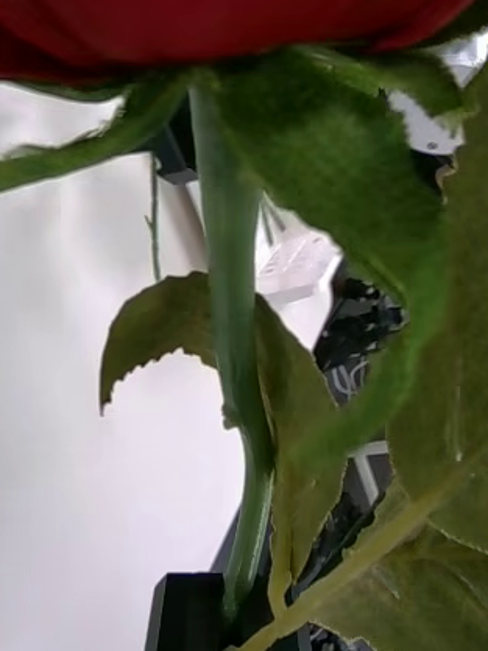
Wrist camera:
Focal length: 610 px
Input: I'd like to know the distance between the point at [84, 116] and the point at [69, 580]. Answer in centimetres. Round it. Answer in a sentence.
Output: From the point at [84, 116] to the point at [69, 580] it is 40 cm.
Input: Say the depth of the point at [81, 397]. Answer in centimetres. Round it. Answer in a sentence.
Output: The z-distance from the camera to the point at [81, 397] is 49 cm.
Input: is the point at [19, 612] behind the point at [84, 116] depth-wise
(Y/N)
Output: N.
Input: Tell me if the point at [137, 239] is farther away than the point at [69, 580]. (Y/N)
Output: Y.
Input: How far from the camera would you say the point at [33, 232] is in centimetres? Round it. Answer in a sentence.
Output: The distance between the lens and the point at [33, 232] is 48 cm.
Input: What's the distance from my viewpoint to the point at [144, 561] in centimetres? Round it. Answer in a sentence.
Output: The camera is separated from the point at [144, 561] by 53 cm.
